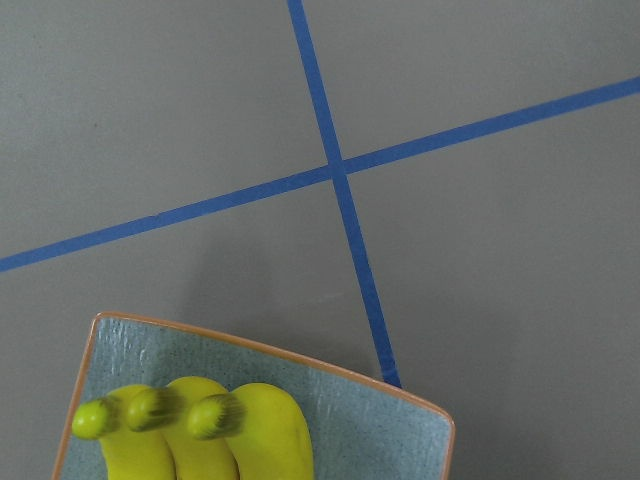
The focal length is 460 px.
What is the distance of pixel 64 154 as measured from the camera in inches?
13.79

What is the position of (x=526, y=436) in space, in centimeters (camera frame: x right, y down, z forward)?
(12.9, 12.1, 28.9)

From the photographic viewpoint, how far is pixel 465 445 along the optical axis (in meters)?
0.29

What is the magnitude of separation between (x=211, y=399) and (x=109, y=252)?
187 millimetres

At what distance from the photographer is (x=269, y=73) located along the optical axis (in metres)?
0.33

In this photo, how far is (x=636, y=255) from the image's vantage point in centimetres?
28.6

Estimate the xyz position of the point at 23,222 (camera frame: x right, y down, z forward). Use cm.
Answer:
(-22.5, -1.5, 35.2)

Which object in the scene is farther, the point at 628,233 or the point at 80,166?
the point at 80,166

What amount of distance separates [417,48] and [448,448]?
0.817 feet

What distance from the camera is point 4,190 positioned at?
0.36 m

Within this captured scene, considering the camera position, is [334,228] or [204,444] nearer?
[204,444]

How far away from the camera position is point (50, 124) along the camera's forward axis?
1.161 feet

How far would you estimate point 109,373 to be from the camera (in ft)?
0.89

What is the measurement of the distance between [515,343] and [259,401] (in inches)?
6.70

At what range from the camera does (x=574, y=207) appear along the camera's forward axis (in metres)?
0.29

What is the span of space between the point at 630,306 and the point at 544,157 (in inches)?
4.17

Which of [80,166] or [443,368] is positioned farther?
[80,166]

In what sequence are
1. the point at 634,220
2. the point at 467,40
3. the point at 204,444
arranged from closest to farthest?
the point at 204,444, the point at 634,220, the point at 467,40

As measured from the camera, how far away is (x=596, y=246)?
290 millimetres

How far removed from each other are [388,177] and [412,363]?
0.406ft

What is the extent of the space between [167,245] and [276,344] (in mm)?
106

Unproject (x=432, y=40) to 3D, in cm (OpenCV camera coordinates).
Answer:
(7.6, -13.6, 31.3)

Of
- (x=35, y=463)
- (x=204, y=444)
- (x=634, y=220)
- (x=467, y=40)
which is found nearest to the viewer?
(x=204, y=444)
